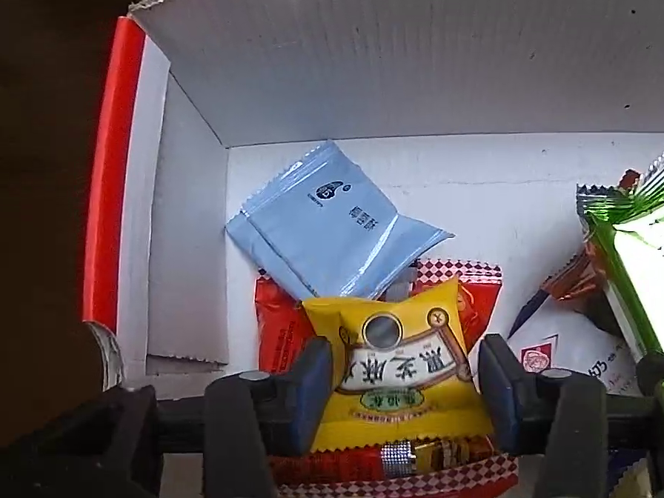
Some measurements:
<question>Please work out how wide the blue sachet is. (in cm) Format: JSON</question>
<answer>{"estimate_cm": 5.3}</answer>
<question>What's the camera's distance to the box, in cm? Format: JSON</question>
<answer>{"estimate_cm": 18.4}</answer>
